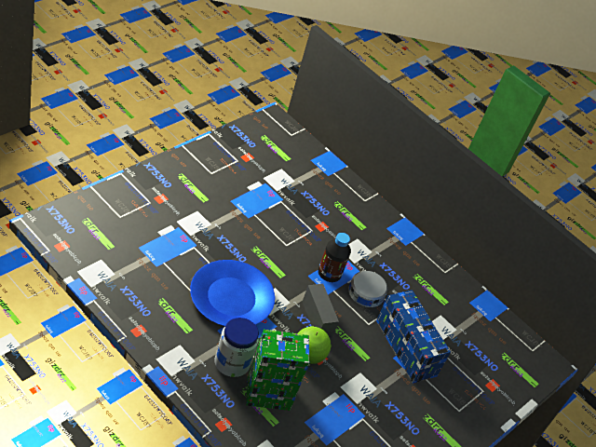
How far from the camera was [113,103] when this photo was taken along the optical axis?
3.765 metres

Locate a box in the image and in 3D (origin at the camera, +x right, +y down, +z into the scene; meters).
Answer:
[413, 336], at (0.242, 0.238, 2.097)

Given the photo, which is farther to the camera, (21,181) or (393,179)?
(21,181)

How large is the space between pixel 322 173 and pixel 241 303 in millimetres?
492

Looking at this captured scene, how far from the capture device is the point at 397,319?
2.142m

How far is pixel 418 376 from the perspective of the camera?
2116mm

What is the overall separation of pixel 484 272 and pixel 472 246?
0.072 m

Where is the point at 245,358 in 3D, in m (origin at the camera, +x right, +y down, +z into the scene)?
(-0.105, 0.269, 1.991)

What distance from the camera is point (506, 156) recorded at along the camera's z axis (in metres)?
3.919

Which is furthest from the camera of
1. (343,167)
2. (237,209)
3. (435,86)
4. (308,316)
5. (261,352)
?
(435,86)

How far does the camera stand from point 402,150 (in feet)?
8.209

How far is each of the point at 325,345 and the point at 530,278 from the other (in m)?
0.590

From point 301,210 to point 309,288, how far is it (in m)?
0.293

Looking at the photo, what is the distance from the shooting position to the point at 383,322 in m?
2.198

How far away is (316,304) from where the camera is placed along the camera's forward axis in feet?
7.031

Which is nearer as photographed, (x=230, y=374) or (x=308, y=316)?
(x=230, y=374)

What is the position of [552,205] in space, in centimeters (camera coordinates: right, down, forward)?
(100.5, -7.2, 393.4)

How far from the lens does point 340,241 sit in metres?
2.196

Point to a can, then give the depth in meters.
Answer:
(368, 289), 2.238 meters
